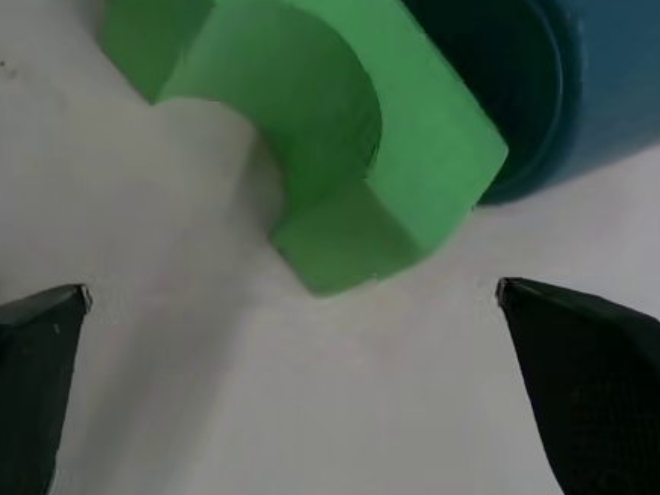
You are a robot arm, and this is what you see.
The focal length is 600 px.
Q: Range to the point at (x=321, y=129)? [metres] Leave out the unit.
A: 0.146
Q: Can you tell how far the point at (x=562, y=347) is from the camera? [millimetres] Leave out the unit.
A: 86
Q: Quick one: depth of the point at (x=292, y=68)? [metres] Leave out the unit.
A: 0.141
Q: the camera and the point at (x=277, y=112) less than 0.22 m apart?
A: Yes.
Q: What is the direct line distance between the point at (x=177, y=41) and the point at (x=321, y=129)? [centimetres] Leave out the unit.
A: 3.9
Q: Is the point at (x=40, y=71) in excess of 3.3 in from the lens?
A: Yes.
